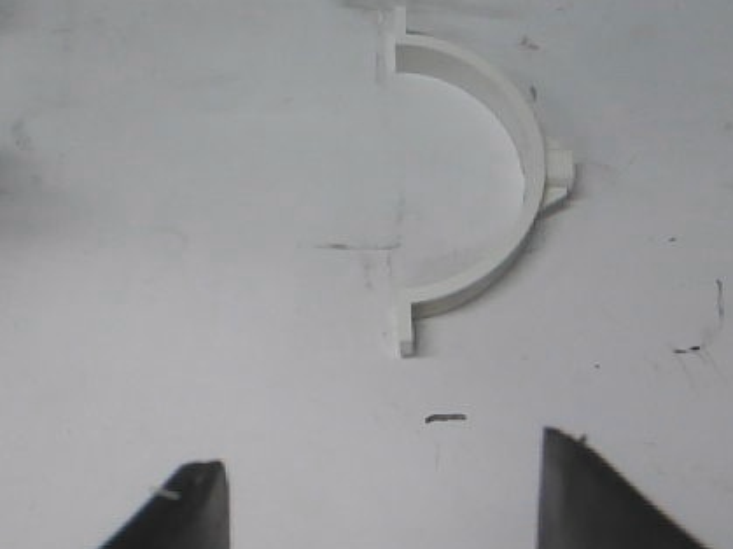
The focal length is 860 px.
If you stretched a string from point column 219, row 207 straight to point column 254, row 443, how long would it be, in inches? Digits only.
4.0
At what distance from the camera does point column 709, row 226 appear, in inches? Digits only.
13.9
So which is further, point column 506, row 528 or point column 219, row 207?
point column 219, row 207
Is point column 324, row 186 more distant from the camera than 20 in? Write 1 for yes and 0 for no.
0
From the camera, how far is point column 396, row 2, in inches? Digits only.
15.6
What is the true 3D distance from point column 396, row 2 to point column 506, row 528, in inches? Digits only.
9.3
Could you estimate how far point column 259, row 77 is from the camera, in inches? Digits only.
15.2
Please determine how far apart point column 324, row 186 and point column 259, row 77 are. Measure in inches. Digits only.
2.4
